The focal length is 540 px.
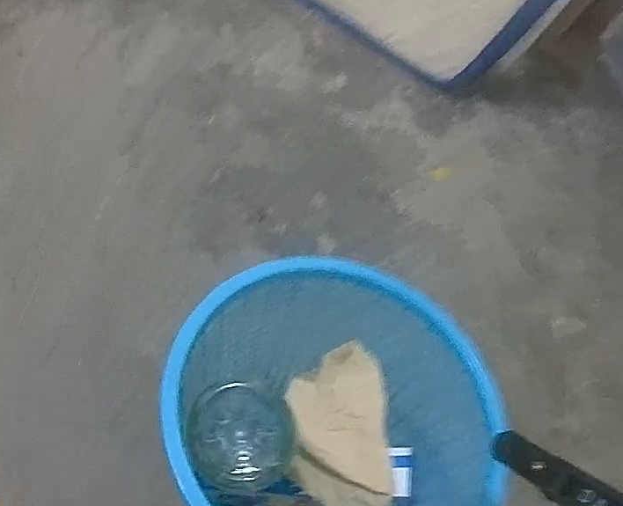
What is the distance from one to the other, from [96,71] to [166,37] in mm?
166

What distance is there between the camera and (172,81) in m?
0.842

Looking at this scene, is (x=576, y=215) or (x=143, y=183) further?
(x=576, y=215)

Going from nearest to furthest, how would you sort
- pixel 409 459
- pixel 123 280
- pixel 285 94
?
1. pixel 409 459
2. pixel 123 280
3. pixel 285 94

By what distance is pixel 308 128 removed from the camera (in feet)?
2.874

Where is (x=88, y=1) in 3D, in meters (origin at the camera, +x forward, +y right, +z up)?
(0.918, -0.463, 0.503)

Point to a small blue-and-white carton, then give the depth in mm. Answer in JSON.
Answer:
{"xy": [402, 476], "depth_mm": 402}

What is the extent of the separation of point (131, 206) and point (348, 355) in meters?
0.369

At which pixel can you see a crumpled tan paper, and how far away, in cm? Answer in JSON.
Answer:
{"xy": [345, 419], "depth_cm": 43.3}

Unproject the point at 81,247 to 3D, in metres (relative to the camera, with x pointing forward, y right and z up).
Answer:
(0.610, -0.278, 0.018)

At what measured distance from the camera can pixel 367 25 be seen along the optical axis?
1.104 m

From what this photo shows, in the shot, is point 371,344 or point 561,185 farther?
point 561,185

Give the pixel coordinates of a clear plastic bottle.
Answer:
(239, 430)

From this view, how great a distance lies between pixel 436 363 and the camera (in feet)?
1.400

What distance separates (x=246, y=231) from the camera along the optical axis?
702 mm

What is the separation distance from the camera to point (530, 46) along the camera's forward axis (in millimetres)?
1500

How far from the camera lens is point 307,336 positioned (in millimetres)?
463

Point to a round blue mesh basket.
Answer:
[322, 265]

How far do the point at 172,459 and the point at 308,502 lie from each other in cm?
20.0

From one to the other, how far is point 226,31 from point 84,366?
704 mm

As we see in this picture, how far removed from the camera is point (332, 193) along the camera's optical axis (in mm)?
801
